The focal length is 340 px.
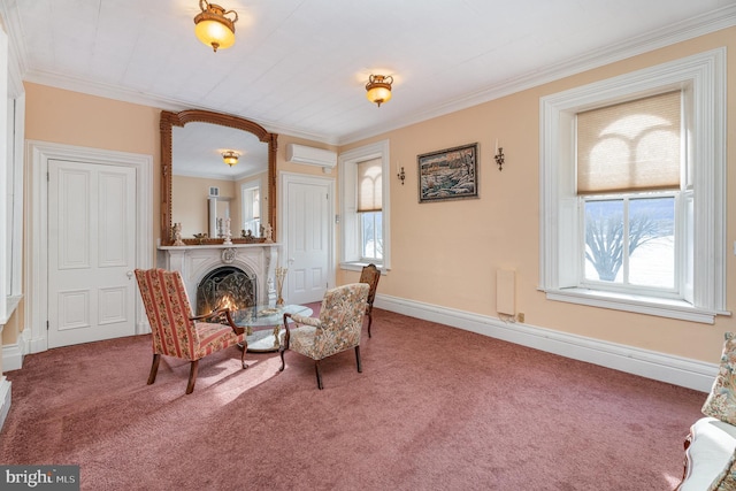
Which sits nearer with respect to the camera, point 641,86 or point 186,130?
point 641,86

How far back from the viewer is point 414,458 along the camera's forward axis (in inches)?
75.9

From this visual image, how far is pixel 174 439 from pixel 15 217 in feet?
9.56

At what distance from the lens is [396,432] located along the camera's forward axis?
216cm

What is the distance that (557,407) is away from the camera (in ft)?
8.11

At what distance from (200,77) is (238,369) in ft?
10.2

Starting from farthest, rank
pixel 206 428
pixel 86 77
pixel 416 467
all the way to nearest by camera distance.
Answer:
pixel 86 77 > pixel 206 428 > pixel 416 467

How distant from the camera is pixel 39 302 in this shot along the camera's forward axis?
3.63 metres

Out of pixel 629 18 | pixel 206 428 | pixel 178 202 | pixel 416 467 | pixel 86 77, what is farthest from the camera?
pixel 178 202

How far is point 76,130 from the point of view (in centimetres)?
381

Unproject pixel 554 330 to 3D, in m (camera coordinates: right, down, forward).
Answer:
(1.97, 0.90, 3.59)

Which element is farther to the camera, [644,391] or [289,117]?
[289,117]

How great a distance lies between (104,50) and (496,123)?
4.08m

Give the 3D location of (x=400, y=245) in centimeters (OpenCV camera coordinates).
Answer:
(51, 0, 526)

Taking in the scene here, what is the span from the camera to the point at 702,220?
2719mm

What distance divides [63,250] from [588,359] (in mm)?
5632

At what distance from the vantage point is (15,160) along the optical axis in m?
3.31

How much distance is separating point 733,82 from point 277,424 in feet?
13.7

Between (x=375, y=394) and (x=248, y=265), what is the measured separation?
3208 mm

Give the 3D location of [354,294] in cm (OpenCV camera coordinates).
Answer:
(-11, 42, 286)

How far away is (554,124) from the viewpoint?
3.55 metres

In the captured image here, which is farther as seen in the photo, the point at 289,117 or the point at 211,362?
the point at 289,117

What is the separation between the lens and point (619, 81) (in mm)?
3127
